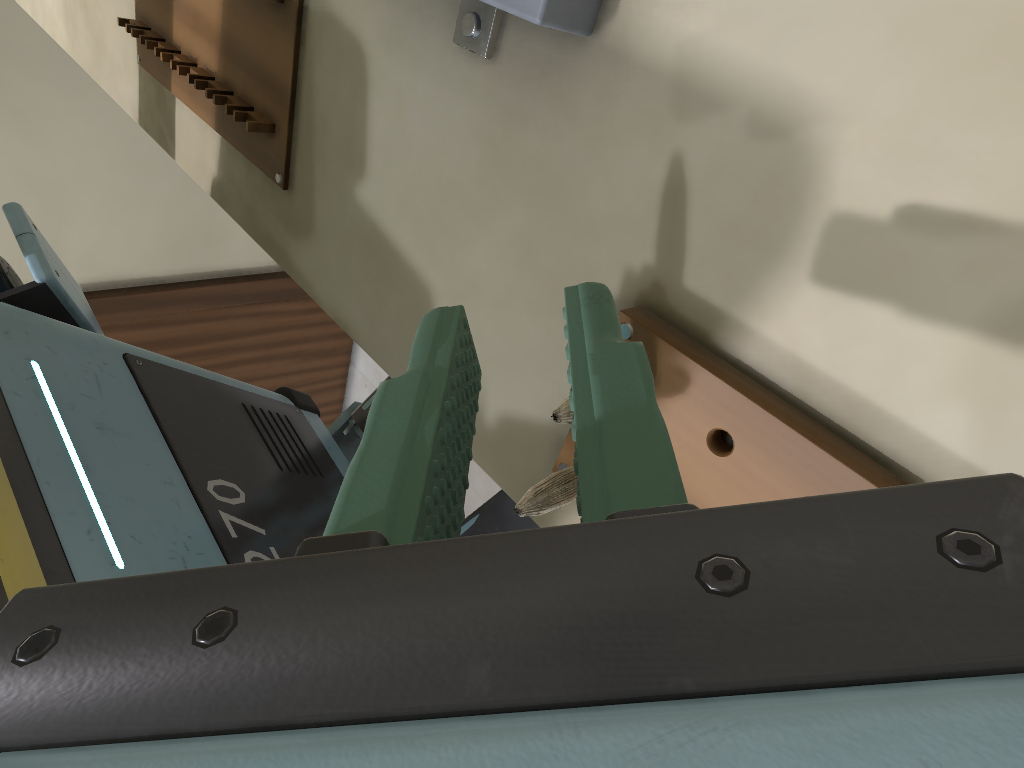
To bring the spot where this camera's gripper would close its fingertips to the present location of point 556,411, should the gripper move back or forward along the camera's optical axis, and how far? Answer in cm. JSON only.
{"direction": "forward", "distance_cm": 5.4}

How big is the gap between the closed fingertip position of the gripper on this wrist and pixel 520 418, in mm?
161

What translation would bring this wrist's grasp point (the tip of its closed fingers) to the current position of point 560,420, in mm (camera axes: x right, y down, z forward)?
(13, 24, 52)

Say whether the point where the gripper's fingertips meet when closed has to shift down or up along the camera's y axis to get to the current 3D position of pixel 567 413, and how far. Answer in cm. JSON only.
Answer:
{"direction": "down", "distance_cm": 2.2}

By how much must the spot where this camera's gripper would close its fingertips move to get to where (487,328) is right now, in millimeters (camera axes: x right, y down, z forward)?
(-14, -15, 161)

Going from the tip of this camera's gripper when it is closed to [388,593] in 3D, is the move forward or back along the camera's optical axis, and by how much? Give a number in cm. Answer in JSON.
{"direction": "back", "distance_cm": 8.8}

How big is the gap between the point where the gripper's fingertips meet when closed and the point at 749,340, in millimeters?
104

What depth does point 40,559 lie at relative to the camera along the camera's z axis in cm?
33.1

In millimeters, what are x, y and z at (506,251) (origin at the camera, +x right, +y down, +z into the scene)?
(-3, -61, 293)

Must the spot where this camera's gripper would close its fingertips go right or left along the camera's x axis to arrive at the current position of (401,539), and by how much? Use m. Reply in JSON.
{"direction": "left", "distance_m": 0.018}

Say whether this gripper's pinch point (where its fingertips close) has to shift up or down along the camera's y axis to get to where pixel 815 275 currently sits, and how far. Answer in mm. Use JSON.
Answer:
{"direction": "up", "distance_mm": 21}

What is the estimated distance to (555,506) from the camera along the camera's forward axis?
0.237 m

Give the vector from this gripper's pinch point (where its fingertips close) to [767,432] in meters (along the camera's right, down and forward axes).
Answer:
(0.081, 0.028, 0.055)

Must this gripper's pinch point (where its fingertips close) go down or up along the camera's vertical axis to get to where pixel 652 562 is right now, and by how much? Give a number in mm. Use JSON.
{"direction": "down", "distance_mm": 30}

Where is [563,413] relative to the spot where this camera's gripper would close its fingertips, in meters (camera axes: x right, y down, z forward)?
(0.014, 0.022, 0.052)

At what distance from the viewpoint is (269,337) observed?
173.2 centimetres

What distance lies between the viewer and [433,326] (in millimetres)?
140
